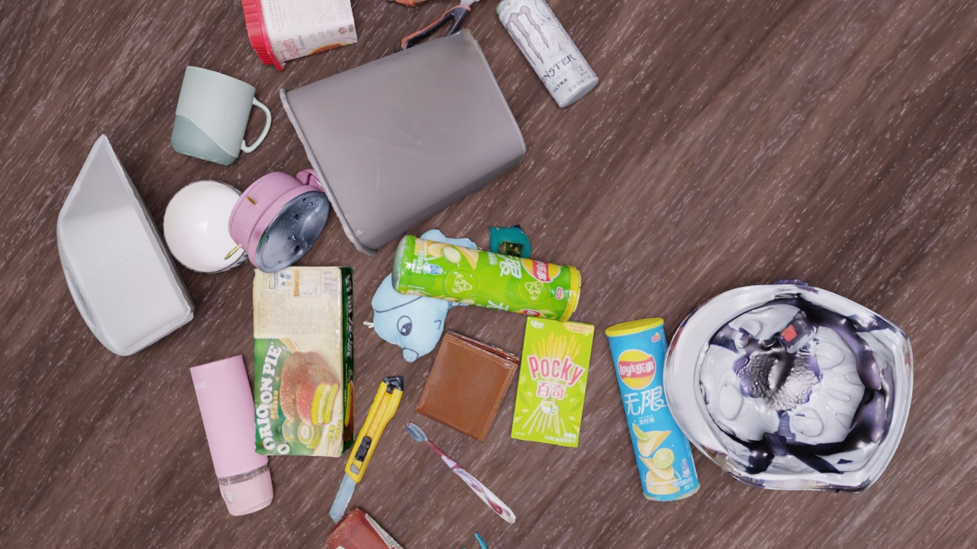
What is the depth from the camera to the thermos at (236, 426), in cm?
91.0
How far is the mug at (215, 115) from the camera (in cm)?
89.1
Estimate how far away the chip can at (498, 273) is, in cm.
83.9
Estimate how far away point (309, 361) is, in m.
0.863
